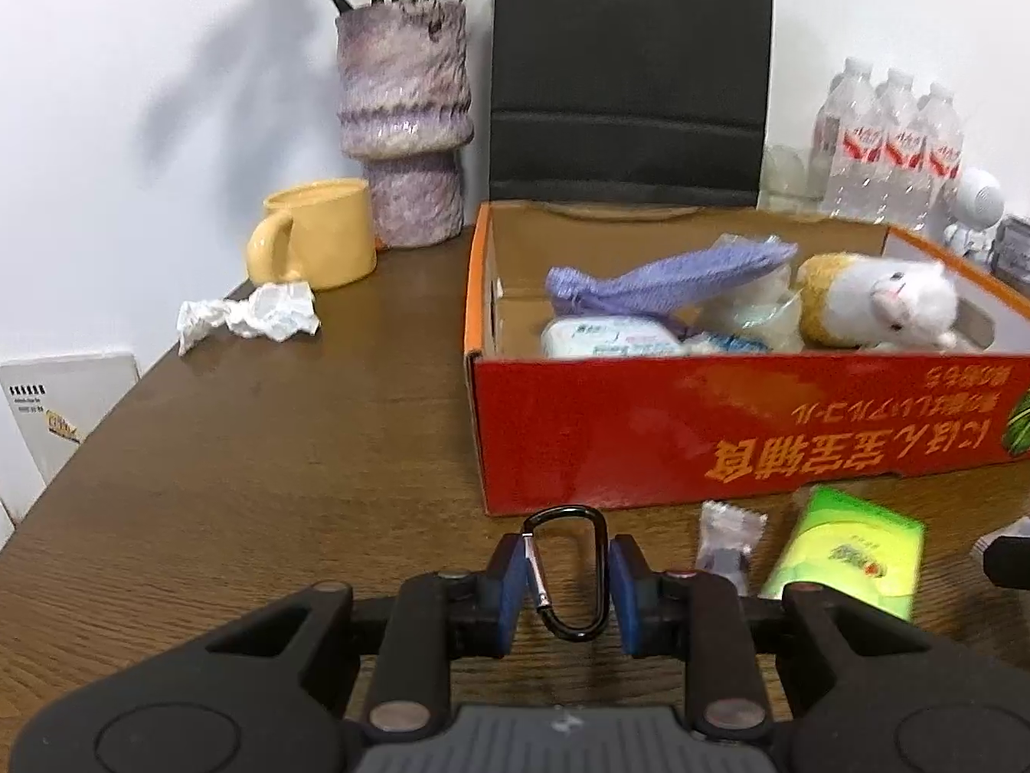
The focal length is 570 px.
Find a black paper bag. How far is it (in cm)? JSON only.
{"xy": [629, 52], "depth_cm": 43.8}
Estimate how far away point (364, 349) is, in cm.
34.7
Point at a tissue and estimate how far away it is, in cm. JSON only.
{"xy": [276, 311], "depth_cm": 36.6}
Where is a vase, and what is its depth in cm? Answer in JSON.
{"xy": [403, 114], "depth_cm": 44.7}
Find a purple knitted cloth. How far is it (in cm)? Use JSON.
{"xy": [748, 263], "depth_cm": 27.5}
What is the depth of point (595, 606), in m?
0.183
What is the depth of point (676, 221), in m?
0.388
